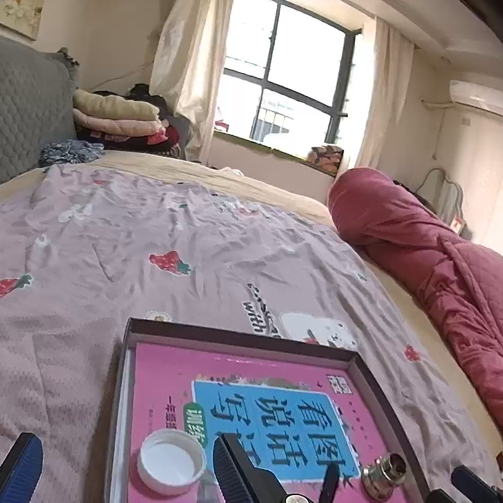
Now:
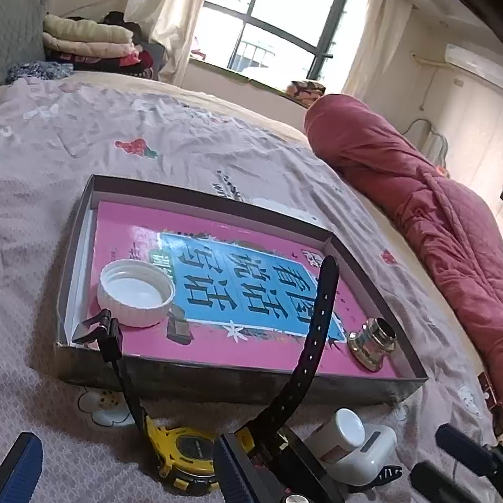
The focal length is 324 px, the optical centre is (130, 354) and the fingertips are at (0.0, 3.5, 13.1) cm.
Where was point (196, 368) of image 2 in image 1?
out of view
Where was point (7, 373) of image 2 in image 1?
out of view
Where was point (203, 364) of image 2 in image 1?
out of view
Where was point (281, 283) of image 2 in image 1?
[304, 424]
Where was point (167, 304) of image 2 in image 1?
[199, 475]
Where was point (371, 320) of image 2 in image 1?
[385, 454]
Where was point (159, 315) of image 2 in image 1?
[191, 485]
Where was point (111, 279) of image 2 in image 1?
[149, 447]
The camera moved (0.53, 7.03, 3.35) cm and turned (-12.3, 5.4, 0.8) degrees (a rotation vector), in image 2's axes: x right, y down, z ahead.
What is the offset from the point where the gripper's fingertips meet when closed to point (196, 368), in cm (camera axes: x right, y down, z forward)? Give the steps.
Same point in image 1: out of view, so can't triangulate
Depth by eye ~ 15.8 cm
Right of the camera = (x - centre x) * depth / focal length = (196 - 130) * 15.8 / 324 = 3.2 cm
Down from the camera = (y - centre y) * depth / focal length = (368 - 354) * 15.8 / 324 = 0.7 cm
From the fingertips = (right, down, depth) - fingertips = (3.2, 0.7, 15.8) - (0.0, 3.5, 13.1) = (3.2, -2.8, 2.7) cm
Between the fingers? no
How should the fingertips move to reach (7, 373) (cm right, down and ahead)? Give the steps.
Same point in image 1: out of view, so can't triangulate
Depth by eye ~ 15.7 cm
Right of the camera ~ -6.3 cm
Down from the camera ~ 1.0 cm
From the fingertips = (right, down, depth) - fingertips = (-6.3, 1.0, 15.7) - (0.0, 3.5, 13.1) = (-6.3, -2.5, 2.6) cm
Between the fingers? no
